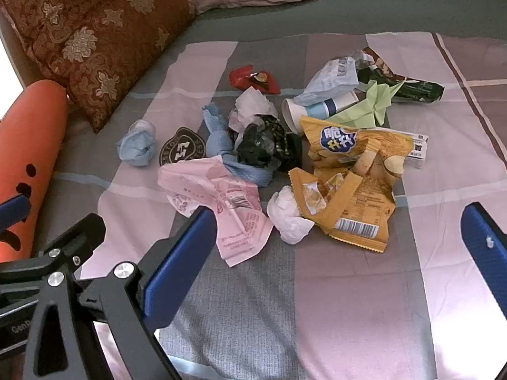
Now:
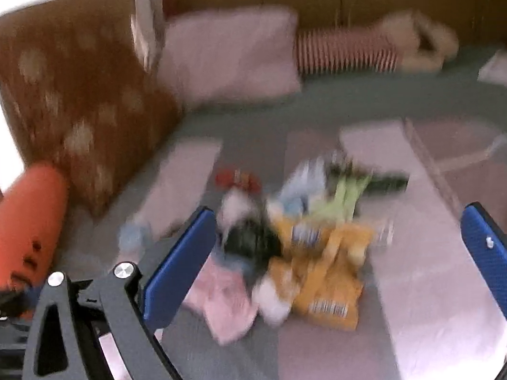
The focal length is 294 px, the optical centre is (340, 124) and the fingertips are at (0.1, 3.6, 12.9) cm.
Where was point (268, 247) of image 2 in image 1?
[290, 153]
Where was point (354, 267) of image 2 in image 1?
[389, 180]
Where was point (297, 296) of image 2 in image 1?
[321, 213]
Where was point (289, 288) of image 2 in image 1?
[312, 203]
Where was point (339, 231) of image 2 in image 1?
[379, 134]
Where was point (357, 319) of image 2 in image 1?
[387, 240]
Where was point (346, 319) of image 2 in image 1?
[374, 240]
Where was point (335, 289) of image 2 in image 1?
[366, 207]
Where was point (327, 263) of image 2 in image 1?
[359, 174]
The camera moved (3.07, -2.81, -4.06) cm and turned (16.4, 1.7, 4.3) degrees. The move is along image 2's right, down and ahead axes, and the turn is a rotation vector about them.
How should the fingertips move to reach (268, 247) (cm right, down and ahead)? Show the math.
In image 1: (290, 153)
Lens distortion: too large to triangulate
Estimated depth ≈ 34.1 cm
Right of the camera ≈ -9.1 cm
Down from the camera ≈ 15.6 cm
Offset = (right, down, depth) - fingertips = (-9.1, 15.6, 34.1) - (0.1, 3.6, 12.9) = (-9.2, 12.0, 21.2) cm
Would closing now pinch that exact spot? no
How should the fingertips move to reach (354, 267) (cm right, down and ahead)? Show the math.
In image 1: (389, 180)
Lens distortion: significant, but it mostly cancels in the depth
Without the rotation = (389, 180) rotated by (-16.4, -1.7, -4.3) degrees = (392, 270)
Parallax in x = 392 - 354 = 38 px
Pixels from centre = 392 - 340 = 52 px
Depth = (focal length · move right - pixels from centre · move ahead) / parallax = (294 · 3.07 - 52 · (-4.06)) / 38 = (902.58 - (-211.12)) / 38 = 1113.7 / 38 = 29.3 cm
Right of the camera ≈ 1.5 cm
Down from the camera ≈ 15.6 cm
Offset = (right, down, depth) - fingertips = (1.5, 15.6, 29.3) - (0.1, 3.6, 12.9) = (1.4, 12.0, 16.4) cm
Would closing now pinch that exact spot? no
